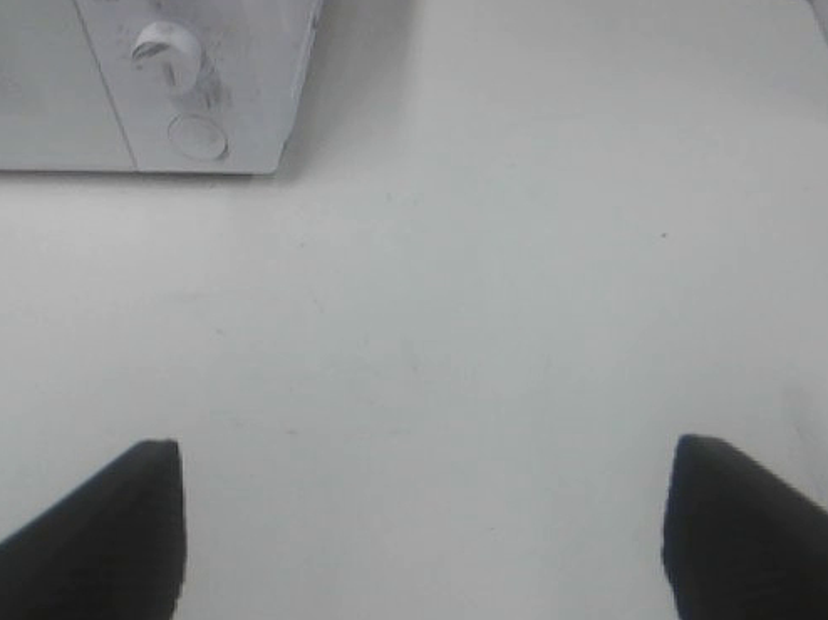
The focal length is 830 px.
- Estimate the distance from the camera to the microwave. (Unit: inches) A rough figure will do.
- 19 inches
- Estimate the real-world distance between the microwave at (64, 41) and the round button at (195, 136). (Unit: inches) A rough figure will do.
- 3 inches
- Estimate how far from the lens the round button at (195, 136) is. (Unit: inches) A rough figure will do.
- 21 inches
